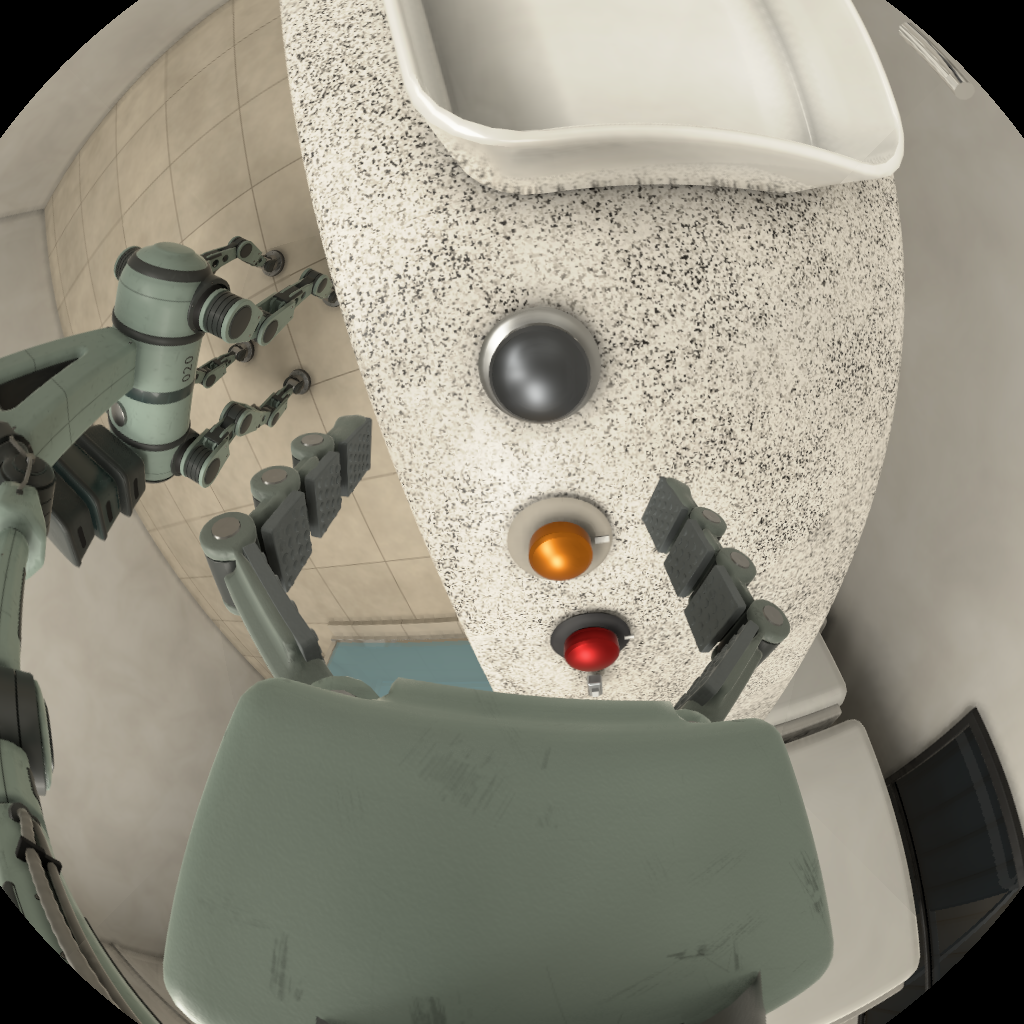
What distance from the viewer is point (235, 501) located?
4.826 ft

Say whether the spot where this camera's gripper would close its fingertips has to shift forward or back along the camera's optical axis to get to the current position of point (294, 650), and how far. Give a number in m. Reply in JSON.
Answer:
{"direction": "back", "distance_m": 0.091}

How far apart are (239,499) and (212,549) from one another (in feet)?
6.043

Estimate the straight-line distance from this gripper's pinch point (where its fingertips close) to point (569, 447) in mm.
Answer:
201

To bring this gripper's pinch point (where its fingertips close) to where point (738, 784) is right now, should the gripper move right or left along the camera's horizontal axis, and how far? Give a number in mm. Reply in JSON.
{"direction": "right", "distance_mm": 29}

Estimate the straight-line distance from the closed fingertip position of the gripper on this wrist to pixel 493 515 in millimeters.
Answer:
238

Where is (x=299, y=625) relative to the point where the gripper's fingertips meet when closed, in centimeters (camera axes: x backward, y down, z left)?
(8.9, 3.7, 4.0)

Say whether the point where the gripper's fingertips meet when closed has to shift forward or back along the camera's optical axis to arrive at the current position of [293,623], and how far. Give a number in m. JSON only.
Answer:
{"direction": "back", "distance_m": 0.089}

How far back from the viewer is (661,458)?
13.29 inches

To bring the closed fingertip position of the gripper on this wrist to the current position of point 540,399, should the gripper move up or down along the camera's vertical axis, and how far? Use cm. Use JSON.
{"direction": "up", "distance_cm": 6.4}

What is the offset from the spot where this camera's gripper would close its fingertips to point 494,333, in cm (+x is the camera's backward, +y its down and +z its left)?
(-12.7, -12.3, 1.5)

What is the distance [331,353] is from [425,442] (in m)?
1.026

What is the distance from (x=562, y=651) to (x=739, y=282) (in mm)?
471

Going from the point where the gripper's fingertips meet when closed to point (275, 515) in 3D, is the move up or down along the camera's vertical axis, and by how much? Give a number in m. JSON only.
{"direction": "down", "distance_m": 0.018}

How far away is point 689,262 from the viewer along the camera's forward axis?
23.7 cm

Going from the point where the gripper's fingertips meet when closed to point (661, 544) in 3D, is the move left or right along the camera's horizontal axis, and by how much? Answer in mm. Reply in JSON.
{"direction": "right", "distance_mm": 56}

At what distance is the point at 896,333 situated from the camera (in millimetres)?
224

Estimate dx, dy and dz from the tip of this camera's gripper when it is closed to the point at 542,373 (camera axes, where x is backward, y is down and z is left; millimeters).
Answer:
(-106, -80, -20)

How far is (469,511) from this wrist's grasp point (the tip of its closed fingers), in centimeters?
24.0

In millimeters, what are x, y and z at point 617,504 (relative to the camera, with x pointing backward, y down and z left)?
(-369, -7, -105)
